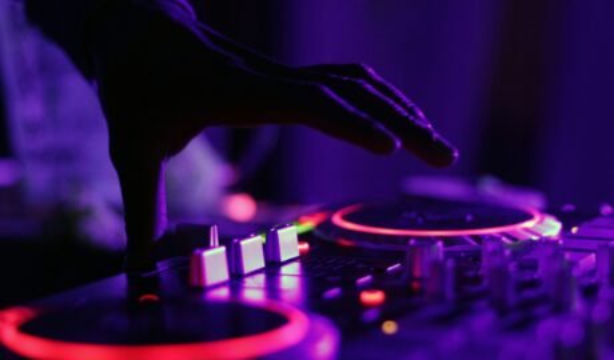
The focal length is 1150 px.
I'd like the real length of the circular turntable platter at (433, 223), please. 13.7 centimeters
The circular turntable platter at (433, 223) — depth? 65.0 centimeters
